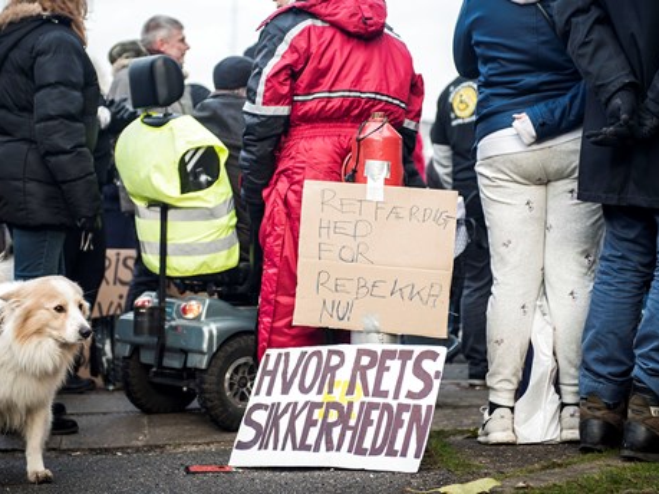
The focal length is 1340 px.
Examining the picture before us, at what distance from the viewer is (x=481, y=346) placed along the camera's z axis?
8233 millimetres

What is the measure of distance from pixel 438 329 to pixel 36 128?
236cm

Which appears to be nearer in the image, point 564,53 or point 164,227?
point 564,53

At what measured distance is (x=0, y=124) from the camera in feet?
21.8

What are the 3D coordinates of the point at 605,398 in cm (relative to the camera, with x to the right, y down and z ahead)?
(104, 57, 507)

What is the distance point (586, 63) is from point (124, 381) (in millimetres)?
3174

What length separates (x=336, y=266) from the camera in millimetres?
5332

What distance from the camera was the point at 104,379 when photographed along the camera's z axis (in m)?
8.41

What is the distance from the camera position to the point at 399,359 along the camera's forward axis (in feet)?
16.8

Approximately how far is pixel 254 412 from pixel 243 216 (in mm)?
1903

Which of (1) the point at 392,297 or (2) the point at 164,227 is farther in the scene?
(2) the point at 164,227

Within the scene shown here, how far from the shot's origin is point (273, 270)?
5.84 m

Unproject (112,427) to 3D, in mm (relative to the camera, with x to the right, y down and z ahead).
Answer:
(-1075, 893, 6660)

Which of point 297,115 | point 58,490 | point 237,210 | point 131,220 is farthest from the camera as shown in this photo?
point 131,220

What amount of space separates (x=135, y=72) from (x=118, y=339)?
4.52 ft

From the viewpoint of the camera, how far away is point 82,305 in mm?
5366

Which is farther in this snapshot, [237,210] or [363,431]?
[237,210]

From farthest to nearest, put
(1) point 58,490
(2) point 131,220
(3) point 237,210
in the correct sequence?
(2) point 131,220, (3) point 237,210, (1) point 58,490

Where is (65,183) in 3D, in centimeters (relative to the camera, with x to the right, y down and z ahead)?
(-128, -31, 649)

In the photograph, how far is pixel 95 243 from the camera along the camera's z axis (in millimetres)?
7502

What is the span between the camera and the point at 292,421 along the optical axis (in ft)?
16.9

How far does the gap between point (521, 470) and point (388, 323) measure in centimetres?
88

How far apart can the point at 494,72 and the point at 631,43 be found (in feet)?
2.56
